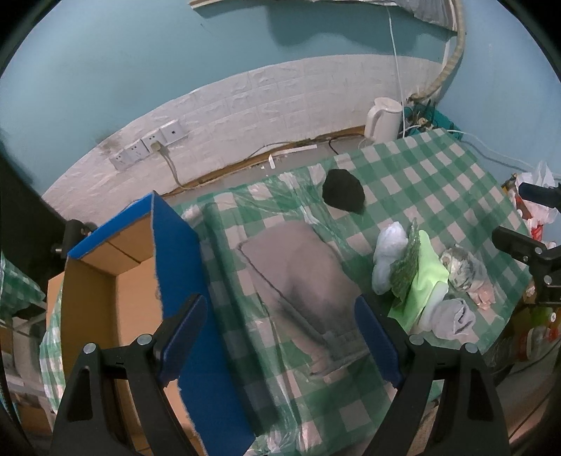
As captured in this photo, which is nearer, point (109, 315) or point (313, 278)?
point (313, 278)

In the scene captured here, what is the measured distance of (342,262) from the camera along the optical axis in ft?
0.93

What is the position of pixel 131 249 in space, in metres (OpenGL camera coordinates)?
(-0.237, -0.021, -0.287)

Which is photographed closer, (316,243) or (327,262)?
(327,262)

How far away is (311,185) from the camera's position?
33.6 cm

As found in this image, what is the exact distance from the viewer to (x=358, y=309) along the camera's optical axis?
4.09 inches

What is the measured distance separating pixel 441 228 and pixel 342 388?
0.29m

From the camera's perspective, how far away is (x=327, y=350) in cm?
17.3

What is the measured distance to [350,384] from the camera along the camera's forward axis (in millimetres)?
196

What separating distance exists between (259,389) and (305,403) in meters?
0.06

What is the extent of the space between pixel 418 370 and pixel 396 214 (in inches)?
12.02

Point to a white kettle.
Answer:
(384, 118)

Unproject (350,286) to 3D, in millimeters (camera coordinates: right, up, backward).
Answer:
(78, -54, -220)

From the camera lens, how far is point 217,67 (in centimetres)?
51.9

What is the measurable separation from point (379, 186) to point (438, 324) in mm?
240

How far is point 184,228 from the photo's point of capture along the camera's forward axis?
10.87 inches

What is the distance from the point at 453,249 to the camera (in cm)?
22.6

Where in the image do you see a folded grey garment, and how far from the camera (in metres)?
[298, 274], 0.241 metres

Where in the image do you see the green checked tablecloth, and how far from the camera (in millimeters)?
[438,175], 329 millimeters

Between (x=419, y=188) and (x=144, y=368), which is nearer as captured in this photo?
(x=144, y=368)
